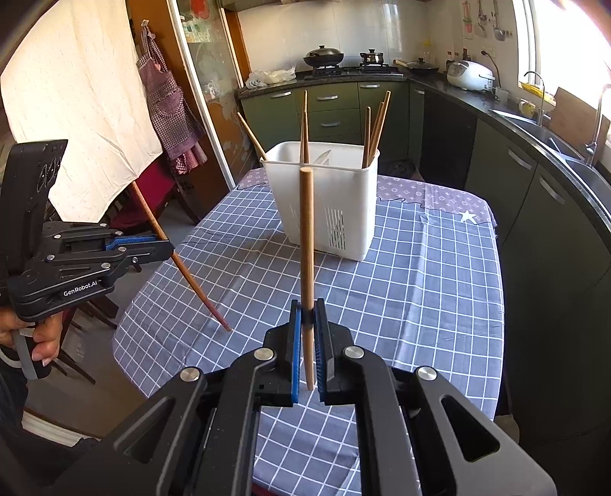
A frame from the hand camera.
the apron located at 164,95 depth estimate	88.4 cm
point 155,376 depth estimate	26.2 cm
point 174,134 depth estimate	105.5 cm
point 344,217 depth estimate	28.9 cm
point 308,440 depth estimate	19.4 cm
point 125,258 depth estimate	13.8 cm
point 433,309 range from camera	27.0 cm
